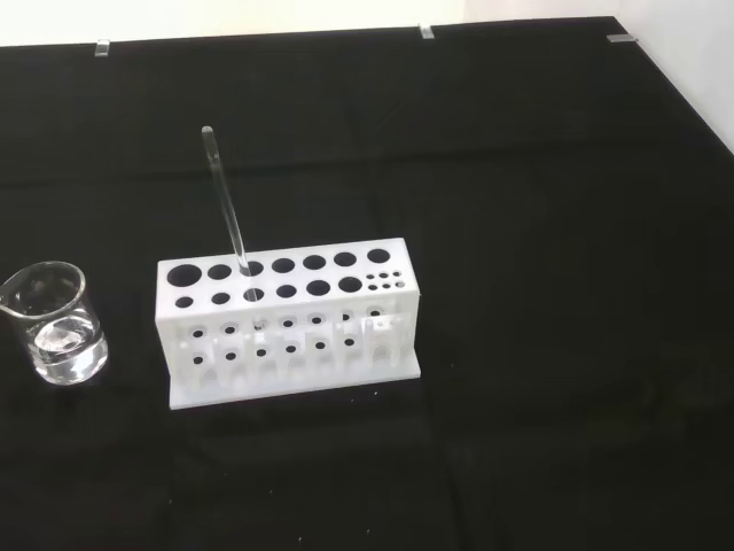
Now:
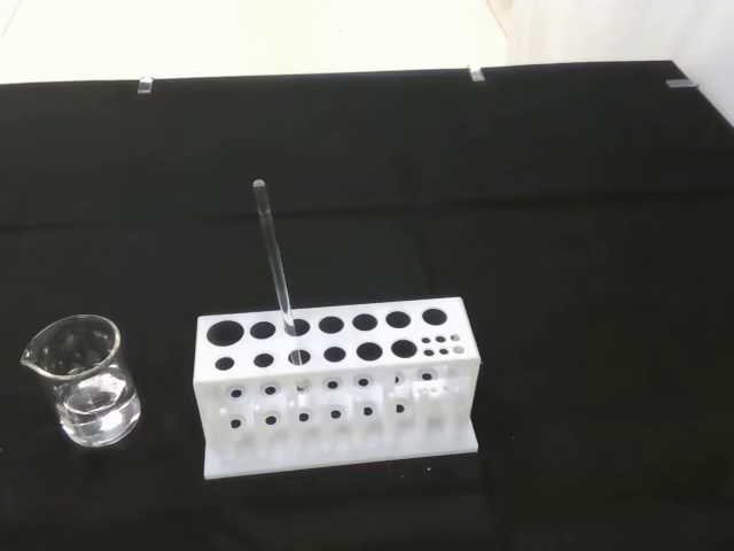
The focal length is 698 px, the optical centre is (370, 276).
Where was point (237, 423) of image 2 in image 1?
[200, 359]
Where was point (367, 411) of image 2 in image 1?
[320, 345]
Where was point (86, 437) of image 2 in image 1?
[58, 378]
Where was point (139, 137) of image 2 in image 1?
[98, 99]
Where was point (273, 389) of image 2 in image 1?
[232, 329]
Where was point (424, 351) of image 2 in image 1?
[369, 286]
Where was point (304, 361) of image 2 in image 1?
[258, 297]
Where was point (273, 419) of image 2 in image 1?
[233, 355]
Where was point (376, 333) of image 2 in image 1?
[325, 271]
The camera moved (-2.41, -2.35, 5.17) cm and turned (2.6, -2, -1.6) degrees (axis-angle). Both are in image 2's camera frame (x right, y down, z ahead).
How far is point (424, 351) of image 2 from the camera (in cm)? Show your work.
In image 1: (369, 286)
Lens distortion: small
Corrected for the turn = (369, 286) rotated by (-2.6, 2, 1.6) degrees = (393, 318)
Shift in y = 318 - 351 = -33 px
Pixels from centre = 318 - 276 = 42 px
Depth = (focal length * move down - pixels from centre * move ahead) / shift = (698 * (-2.35) - 42 * 5.17) / (-33) = (-1640.3 - 217.14) / (-33) = -1857.44 / (-33) = 56.3 cm
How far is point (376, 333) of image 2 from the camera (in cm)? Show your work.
In image 1: (325, 271)
Lens distortion: small
Corrected for the turn = (325, 271) rotated by (-2.6, 2, 1.6) degrees = (349, 302)
Shift in y = 302 - 333 = -31 px
Pixels from centre = 302 - 276 = 26 px
Depth = (focal length * move down - pixels from centre * move ahead) / shift = (698 * (-2.35) - 26 * 5.17) / (-31) = (-1640.3 - 134.42) / (-31) = -1774.72 / (-31) = 57.2 cm
